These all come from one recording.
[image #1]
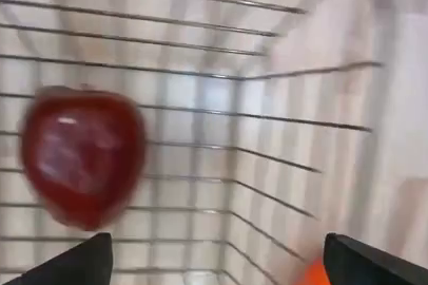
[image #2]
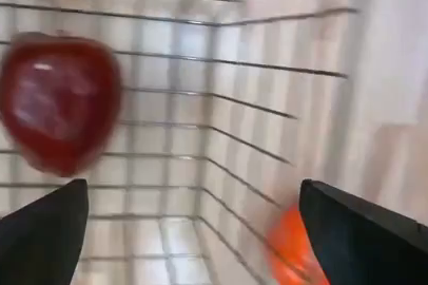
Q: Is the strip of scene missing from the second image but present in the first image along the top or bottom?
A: Top.
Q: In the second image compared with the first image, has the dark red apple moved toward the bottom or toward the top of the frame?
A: Toward the top.
